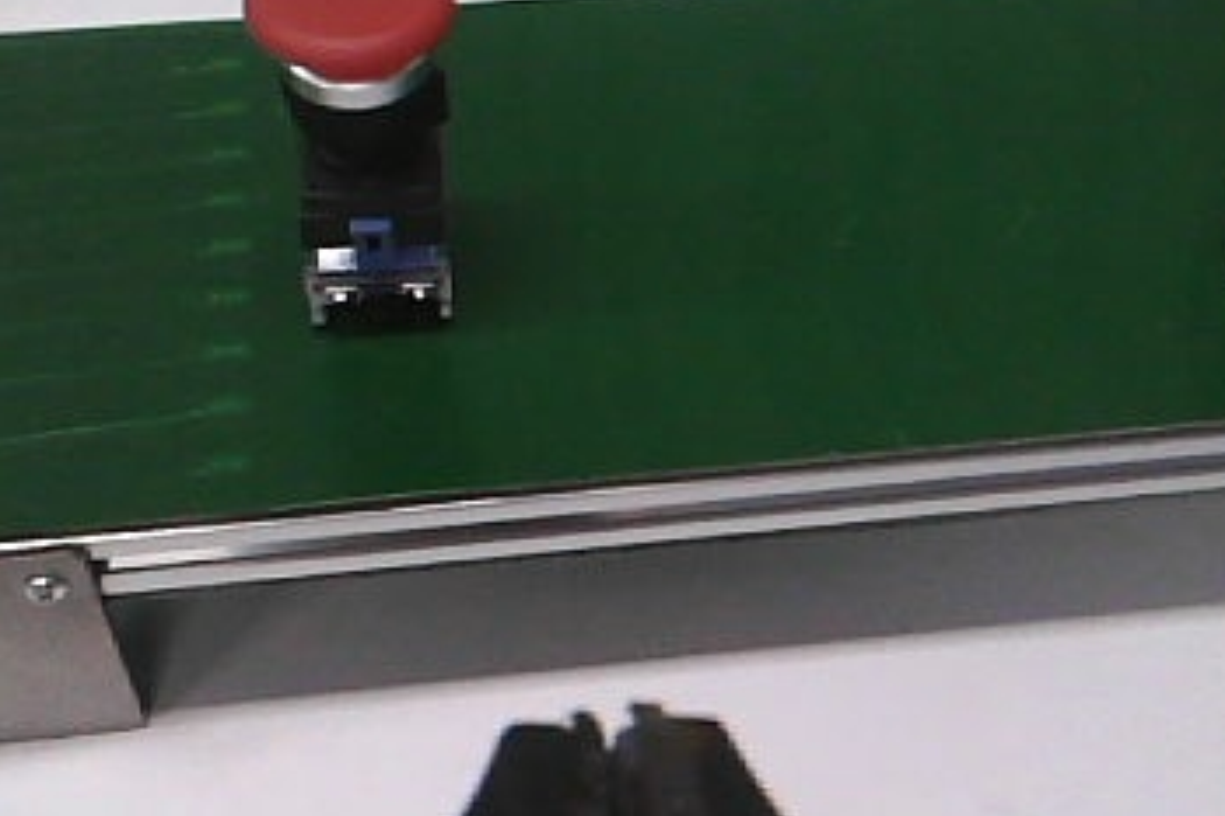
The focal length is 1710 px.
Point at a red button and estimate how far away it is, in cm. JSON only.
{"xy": [351, 1], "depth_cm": 30.8}
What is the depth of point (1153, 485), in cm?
35.3
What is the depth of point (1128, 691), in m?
0.388
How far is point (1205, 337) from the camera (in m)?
0.357
